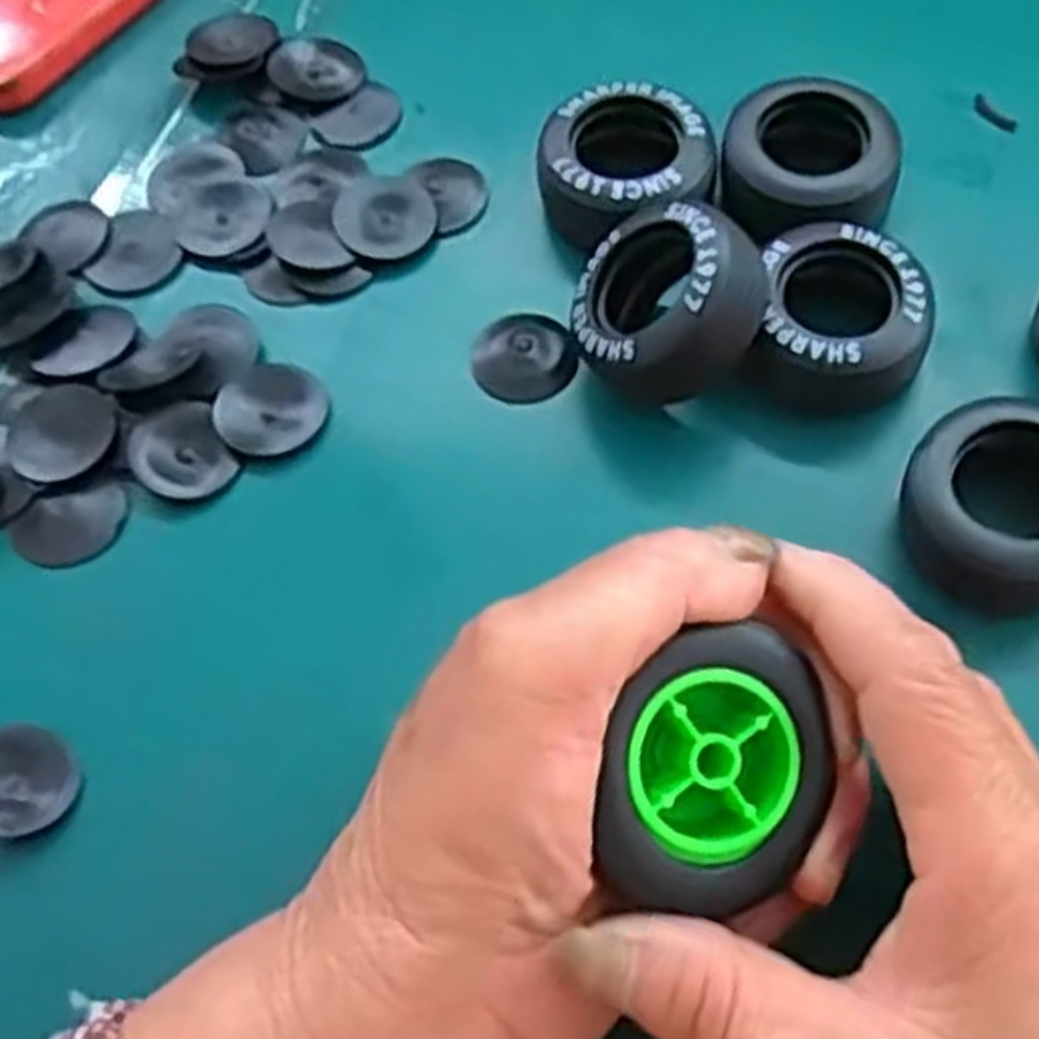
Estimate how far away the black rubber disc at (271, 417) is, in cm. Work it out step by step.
Endpoints: (211, 411), (330, 411)
Actual size ≈ 3.1 cm
Size in pixels = 330 − 211 = 119 px
Focal length ≈ 1250 px
Distance from the camera = focal length × actual size ÷ size in pixels = 1250 × 3.1 ÷ 119 = 32.6 cm
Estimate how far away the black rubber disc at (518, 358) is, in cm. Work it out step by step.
Endpoints: (469, 360), (579, 360)
Actual size ≈ 2.9 cm
Size in pixels = 579 − 469 = 110 px
Distance from the camera = focal length × actual size ÷ size in pixels = 1250 × 2.9 ÷ 110 = 33.0 cm
